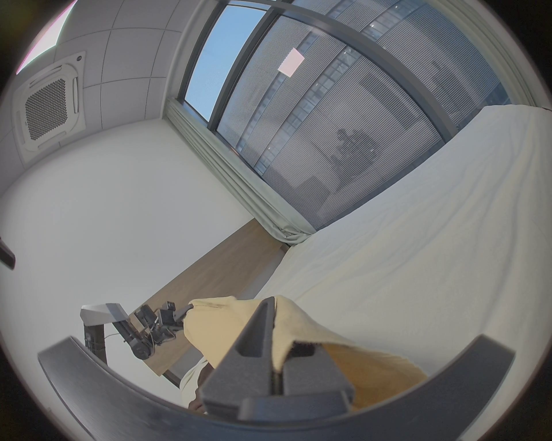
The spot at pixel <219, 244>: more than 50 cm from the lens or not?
yep

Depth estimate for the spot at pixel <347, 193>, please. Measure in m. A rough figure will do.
The depth is 1.12 m.

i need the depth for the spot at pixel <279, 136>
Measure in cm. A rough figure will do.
It's 118 cm away.

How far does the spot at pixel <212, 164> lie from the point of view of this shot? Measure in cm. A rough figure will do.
I'd say 141 cm.

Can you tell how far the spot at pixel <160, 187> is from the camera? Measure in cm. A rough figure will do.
115 cm from the camera.

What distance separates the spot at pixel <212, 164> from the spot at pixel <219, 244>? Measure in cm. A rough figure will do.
Looks like 83 cm.

